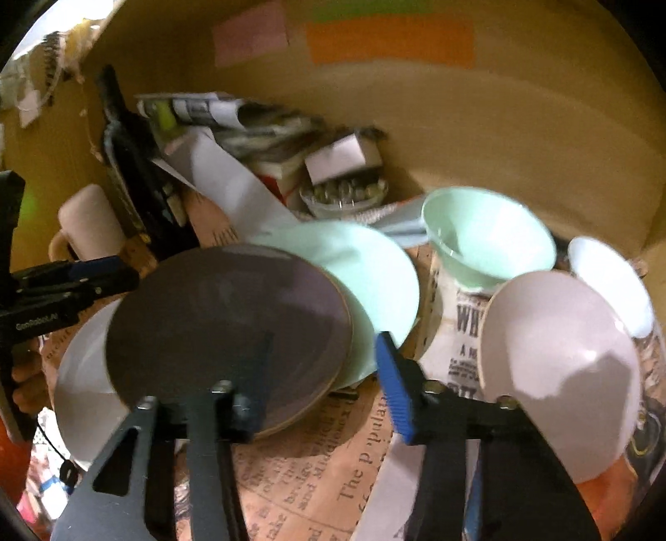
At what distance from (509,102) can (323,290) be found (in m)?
0.28

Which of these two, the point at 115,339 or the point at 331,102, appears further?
the point at 331,102

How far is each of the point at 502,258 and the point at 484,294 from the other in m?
0.07

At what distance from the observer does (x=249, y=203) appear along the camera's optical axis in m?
0.27

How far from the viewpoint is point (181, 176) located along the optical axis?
24.3 centimetres

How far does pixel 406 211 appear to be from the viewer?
0.846 feet

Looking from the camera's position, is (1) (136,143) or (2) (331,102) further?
(2) (331,102)

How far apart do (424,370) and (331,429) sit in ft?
0.25

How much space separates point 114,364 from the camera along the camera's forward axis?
124 mm

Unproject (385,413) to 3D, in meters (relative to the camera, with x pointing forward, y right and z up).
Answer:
(0.145, 0.039, -0.088)

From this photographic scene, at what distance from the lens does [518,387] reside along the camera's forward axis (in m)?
0.14

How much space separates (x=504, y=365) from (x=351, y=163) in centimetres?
23.7

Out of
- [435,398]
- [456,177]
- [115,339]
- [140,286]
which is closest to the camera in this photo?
[435,398]

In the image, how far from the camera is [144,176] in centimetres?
21.9

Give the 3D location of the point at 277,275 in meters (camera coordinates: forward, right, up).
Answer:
(0.227, -0.041, 0.001)

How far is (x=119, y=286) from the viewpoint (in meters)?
0.14

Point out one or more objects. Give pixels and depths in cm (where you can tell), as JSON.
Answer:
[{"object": "pale pink bowl", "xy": [558, 366]}, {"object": "white plate", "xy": [83, 374]}, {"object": "mint plate", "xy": [374, 274], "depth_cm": 23.5}, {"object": "dark brown plate", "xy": [224, 325]}, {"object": "small white bowl", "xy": [607, 283]}, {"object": "mint bowl", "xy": [487, 237], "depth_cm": 24.6}]

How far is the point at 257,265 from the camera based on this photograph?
0.23 meters
